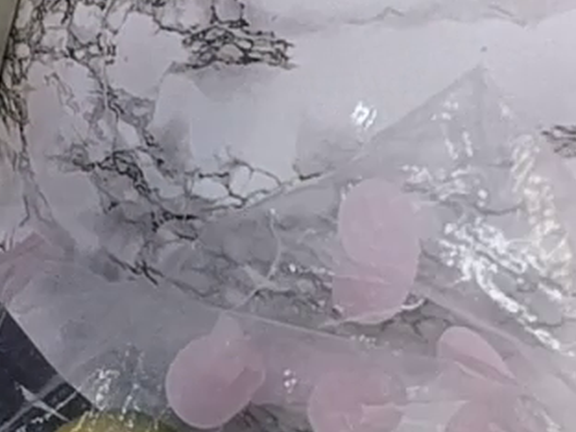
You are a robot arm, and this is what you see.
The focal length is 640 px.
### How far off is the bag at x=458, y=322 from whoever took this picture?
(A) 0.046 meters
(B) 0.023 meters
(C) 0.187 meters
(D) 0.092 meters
(C) 0.187 meters

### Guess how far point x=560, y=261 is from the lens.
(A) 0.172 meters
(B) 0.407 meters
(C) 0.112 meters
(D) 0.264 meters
(A) 0.172 meters

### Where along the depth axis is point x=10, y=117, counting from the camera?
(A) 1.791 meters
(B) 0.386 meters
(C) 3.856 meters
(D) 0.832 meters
(B) 0.386 meters

